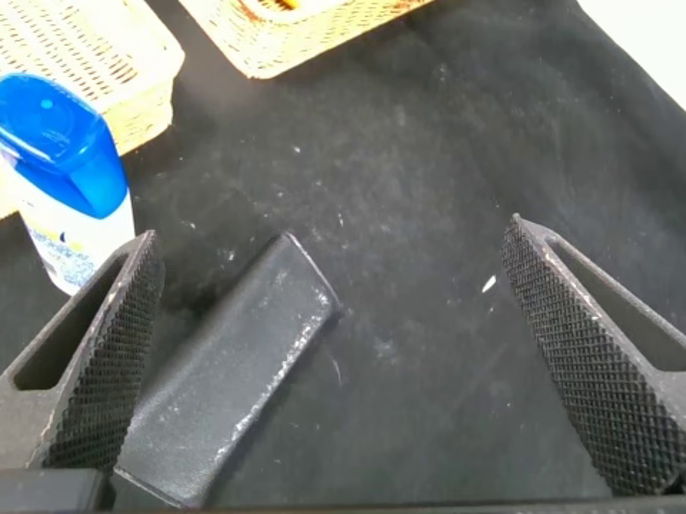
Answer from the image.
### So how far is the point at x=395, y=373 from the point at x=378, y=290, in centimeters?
6.6 cm.

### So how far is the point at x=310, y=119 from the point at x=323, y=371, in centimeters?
22.5 cm.

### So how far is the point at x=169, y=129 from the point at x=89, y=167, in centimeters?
20.8 cm.

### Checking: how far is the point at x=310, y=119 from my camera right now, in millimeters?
419 mm.

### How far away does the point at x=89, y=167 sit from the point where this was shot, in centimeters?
16.4 cm.

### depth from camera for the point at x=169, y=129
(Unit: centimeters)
35.5 cm.

